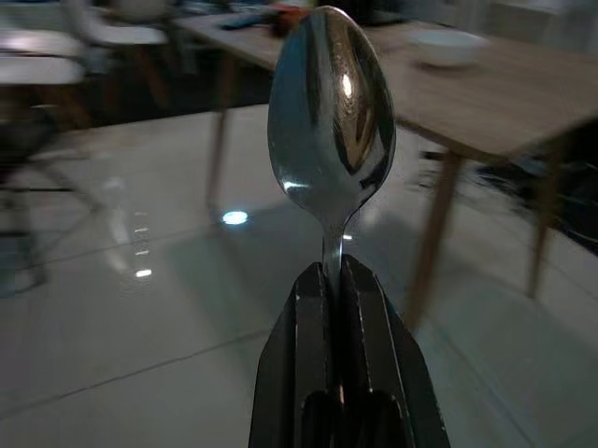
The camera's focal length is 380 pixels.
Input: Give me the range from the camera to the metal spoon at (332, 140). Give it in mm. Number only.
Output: 109
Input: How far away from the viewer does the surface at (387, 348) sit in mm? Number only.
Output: 72
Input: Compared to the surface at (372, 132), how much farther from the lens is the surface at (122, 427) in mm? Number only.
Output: 725
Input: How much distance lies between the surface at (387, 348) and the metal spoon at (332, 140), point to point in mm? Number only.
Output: 60
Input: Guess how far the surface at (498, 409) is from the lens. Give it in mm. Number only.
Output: 890
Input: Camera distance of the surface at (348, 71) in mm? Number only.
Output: 107
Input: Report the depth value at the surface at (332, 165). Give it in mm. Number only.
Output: 111
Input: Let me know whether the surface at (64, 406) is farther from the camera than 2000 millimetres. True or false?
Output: false
